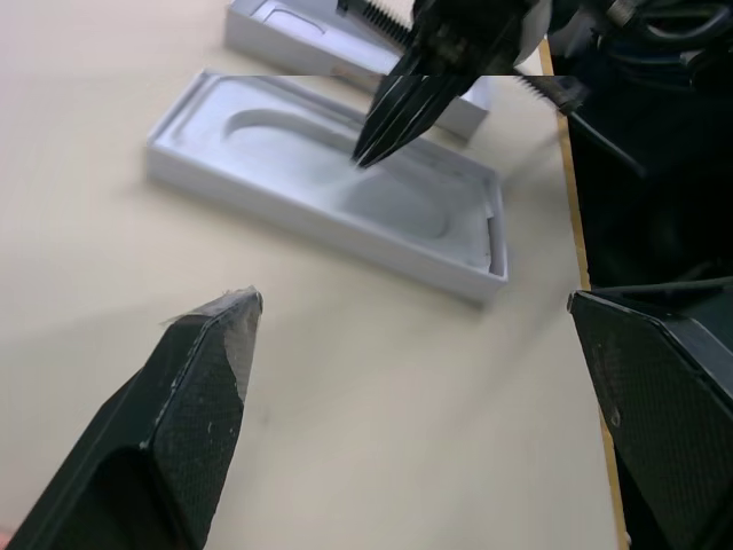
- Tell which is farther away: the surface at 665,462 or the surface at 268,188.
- the surface at 268,188
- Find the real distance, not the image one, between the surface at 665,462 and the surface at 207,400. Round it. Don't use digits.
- seven centimetres
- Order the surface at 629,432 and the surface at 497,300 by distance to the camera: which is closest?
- the surface at 629,432
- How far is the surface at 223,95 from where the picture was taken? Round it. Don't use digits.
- twenty-four centimetres
